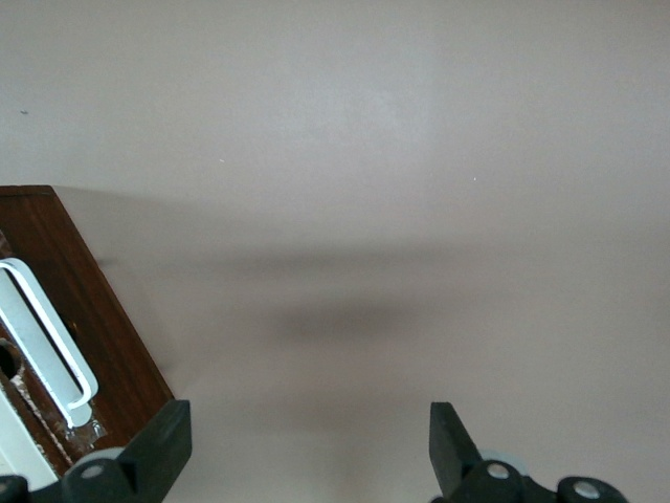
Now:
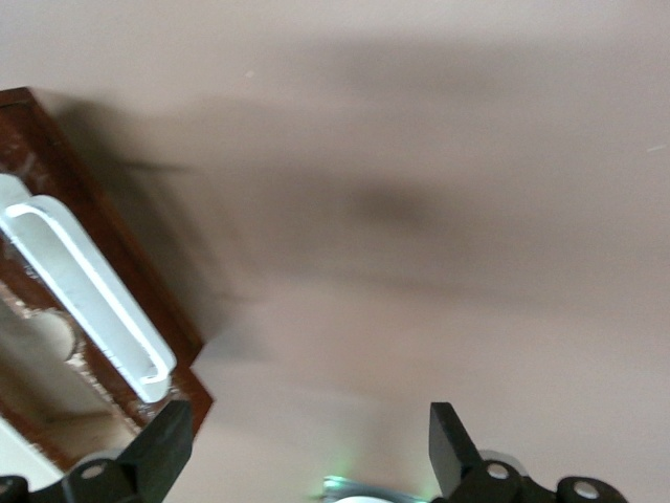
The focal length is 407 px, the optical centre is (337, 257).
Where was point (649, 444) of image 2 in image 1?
[564, 416]
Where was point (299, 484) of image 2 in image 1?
out of view
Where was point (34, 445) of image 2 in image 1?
[39, 444]
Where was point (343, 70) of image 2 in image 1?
[282, 148]
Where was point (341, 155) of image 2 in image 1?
[286, 204]
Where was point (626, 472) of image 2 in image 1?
[559, 453]
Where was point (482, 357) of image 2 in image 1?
[416, 359]
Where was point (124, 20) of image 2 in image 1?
[132, 131]
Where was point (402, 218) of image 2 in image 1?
[334, 245]
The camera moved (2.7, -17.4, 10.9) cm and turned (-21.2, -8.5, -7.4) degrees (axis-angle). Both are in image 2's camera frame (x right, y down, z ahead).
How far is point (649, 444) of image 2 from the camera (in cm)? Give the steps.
Match in image 1: (564, 416)
Lens distortion: small
Without the rotation = (564, 416) rotated by (21.2, 8.5, 7.4) degrees = (613, 296)
Disparity in y = 296 - 444 = -148 px
Pixels from centre = 296 - 257 = 39 px
Depth = (focal length * move down - pixels from centre * move ahead) / disparity = (407 * (-17.4) - 39 * 10.9) / (-148) = (-7081.8 - 425.1) / (-148) = -7506.9 / (-148) = 50.7 cm
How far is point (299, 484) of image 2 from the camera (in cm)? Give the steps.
Match in image 1: out of view, so can't triangulate
Depth by eye: about 75.7 cm
